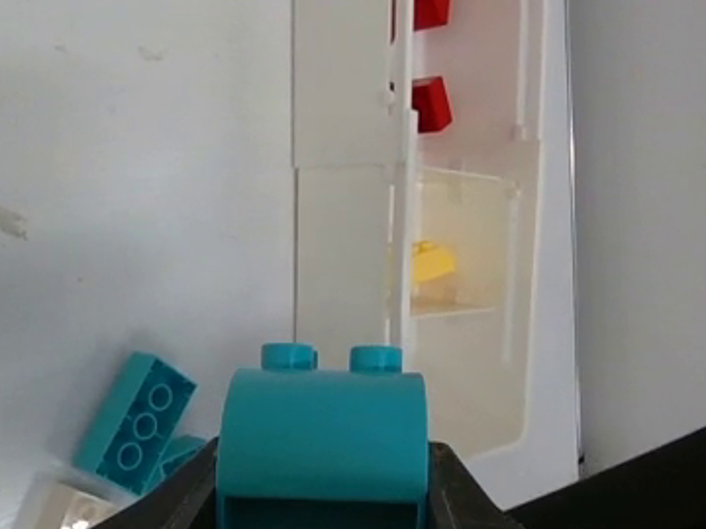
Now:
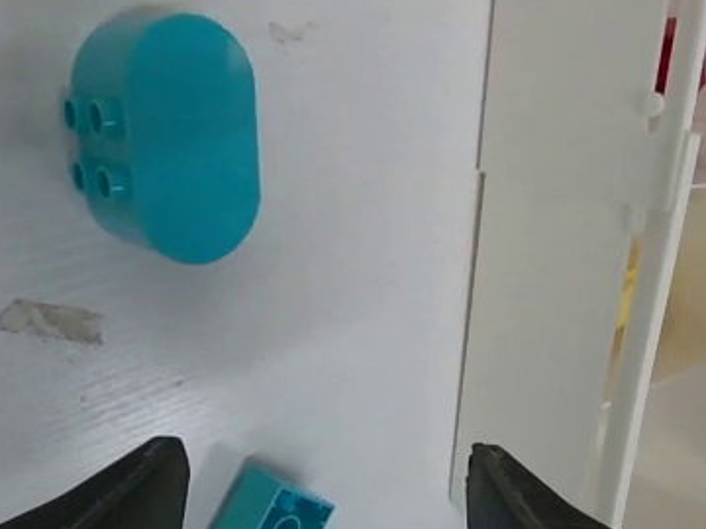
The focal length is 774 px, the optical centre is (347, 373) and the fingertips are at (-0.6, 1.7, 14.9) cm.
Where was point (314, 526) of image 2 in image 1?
[182, 397]
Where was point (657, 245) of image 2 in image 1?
[401, 186]
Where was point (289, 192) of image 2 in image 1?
[157, 163]
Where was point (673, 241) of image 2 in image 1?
[411, 184]
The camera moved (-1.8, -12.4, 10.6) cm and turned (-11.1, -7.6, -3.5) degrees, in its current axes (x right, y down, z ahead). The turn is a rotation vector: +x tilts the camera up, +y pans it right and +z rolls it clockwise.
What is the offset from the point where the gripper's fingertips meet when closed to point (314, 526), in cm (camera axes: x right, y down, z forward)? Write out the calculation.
Match in image 1: (182, 397)
Lens distortion: small
Corrected for the turn = (182, 397) rotated by (11.1, 7.6, 3.5) degrees = (289, 240)
Parallax in y = 240 - 526 = -286 px
Pixels from centre = 240 - 373 = -133 px
Depth = (focal length · move down - pixels from centre · move ahead) / parallax = (774 · (-12.4) - (-133) · 10.6) / (-286) = (-9597.6 - (-1409.8)) / (-286) = -8187.8 / (-286) = 28.6 cm
Right of the camera = (x - centre x) · depth / focal length = (314 - 347) · 28.6 / 774 = -1.2 cm
Down from the camera = (y - centre y) · depth / focal length = (526 - 373) · 28.6 / 774 = 5.7 cm
From the fingertips = (right, down, depth) - fingertips = (-1.2, 5.7, 28.6) - (-0.6, 1.7, 14.9) = (-0.6, 4.0, 13.7) cm
Would the fingertips close on that exact spot? no
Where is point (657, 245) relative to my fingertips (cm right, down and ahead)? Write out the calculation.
Match in image 1: (401, 186)
Lens distortion: small
Corrected for the turn = (401, 186) rotated by (11.1, 7.6, 3.5) degrees = (531, 19)
Parallax in y = 19 - 245 = -226 px
Pixels from centre = 19 - 373 = -354 px
Depth = (focal length · move down - pixels from centre · move ahead) / parallax = (774 · (-12.4) - (-354) · 10.6) / (-226) = (-9597.6 - (-3752.4)) / (-226) = -5845.2 / (-226) = 25.9 cm
Right of the camera = (x - centre x) · depth / focal length = (657 - 347) · 25.9 / 774 = 10.4 cm
Down from the camera = (y - centre y) · depth / focal length = (245 - 373) · 25.9 / 774 = -4.3 cm
From the fingertips = (right, down, depth) - fingertips = (10.4, -4.3, 25.9) - (-0.6, 1.7, 14.9) = (11.0, -6.0, 11.0) cm
Would the fingertips close on that exact spot? no
